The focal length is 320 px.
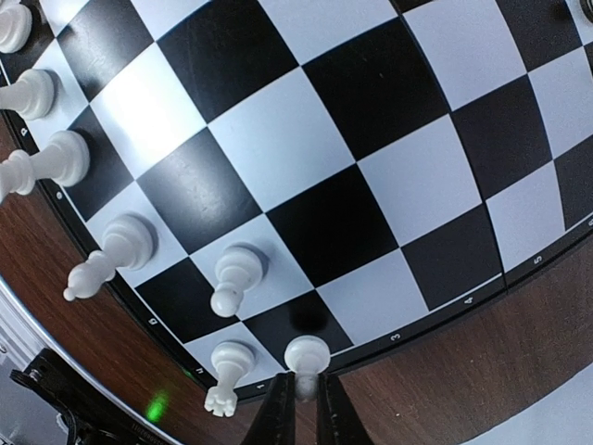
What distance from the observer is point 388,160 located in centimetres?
8.8

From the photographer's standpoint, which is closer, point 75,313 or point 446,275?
point 446,275

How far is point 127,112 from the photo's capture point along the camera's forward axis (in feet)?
0.28

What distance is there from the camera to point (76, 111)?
0.08 metres

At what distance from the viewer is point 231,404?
95 millimetres

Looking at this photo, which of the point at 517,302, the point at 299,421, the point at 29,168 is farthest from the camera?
the point at 299,421

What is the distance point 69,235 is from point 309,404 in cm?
14.7

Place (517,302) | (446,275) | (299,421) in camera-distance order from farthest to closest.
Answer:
(299,421) > (517,302) > (446,275)

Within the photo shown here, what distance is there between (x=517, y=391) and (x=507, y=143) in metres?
0.17

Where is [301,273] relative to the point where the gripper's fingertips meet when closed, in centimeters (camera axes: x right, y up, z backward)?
(-0.1, 3.7, -1.1)

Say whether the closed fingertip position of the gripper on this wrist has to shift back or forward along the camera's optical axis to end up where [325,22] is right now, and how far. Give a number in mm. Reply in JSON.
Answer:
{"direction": "back", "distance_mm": 18}

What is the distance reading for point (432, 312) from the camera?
10.8cm

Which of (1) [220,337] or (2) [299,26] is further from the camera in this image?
(1) [220,337]

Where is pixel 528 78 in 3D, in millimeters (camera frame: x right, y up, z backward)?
(72, 45, -75)

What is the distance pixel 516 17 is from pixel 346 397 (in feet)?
0.41

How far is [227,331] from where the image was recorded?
11.5 centimetres

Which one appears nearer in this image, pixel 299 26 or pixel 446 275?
pixel 299 26

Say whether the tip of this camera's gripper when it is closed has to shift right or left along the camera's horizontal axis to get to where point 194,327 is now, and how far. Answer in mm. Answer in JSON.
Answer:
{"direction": "left", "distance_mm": 44}

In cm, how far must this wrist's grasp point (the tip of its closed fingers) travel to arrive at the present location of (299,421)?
9.6

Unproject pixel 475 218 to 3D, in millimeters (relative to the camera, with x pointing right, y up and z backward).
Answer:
(58, 1, -93)

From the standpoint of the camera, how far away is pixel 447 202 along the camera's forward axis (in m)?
0.09

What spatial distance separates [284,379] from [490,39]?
0.12 metres

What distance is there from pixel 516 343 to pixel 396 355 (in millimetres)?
72

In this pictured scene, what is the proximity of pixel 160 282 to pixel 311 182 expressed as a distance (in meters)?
0.07

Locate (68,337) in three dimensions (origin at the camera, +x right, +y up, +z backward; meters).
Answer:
(-0.147, -0.074, -0.151)

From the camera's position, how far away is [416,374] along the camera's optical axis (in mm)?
143

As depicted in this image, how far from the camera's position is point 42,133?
0.09 m
